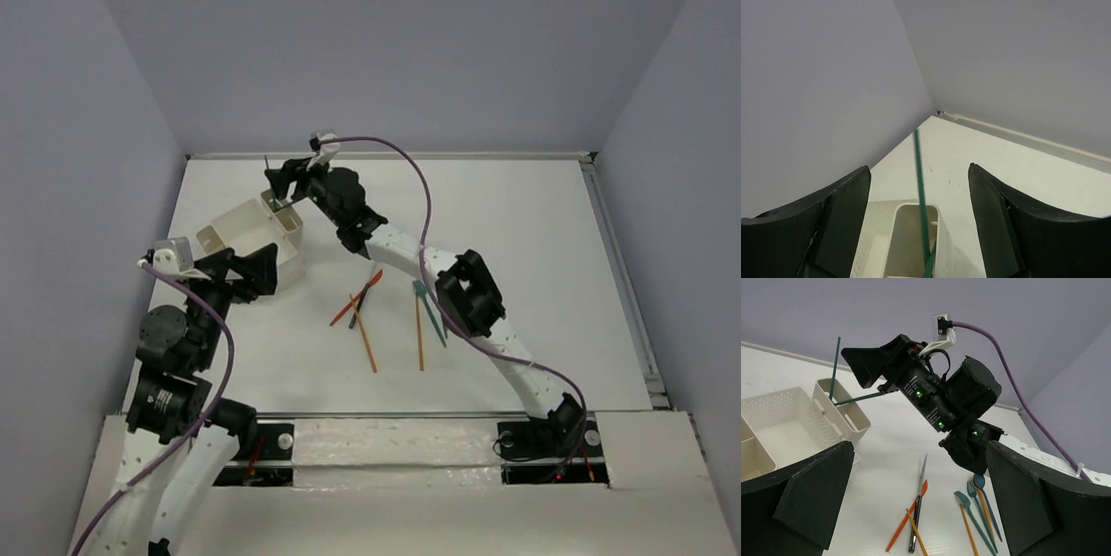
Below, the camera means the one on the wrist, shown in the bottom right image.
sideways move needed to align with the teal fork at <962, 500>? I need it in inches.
About 3.5 in to the right, I think.
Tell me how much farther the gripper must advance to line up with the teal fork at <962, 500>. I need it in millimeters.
Close to 113 mm.
